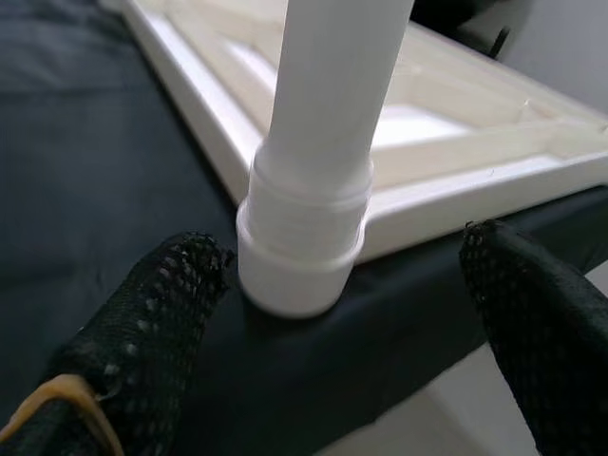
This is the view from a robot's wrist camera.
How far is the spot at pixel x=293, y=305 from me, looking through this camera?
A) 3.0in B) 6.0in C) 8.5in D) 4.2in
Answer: B
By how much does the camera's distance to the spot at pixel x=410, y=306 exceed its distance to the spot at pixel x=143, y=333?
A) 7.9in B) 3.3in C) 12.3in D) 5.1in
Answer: D
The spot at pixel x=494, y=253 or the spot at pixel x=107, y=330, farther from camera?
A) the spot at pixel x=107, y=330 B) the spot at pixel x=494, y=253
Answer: B
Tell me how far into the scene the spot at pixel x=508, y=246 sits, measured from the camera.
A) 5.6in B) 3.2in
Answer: B
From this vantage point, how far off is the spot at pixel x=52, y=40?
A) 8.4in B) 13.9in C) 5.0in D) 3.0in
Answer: B
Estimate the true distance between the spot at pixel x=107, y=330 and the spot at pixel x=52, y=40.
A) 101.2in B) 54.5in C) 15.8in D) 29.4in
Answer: C
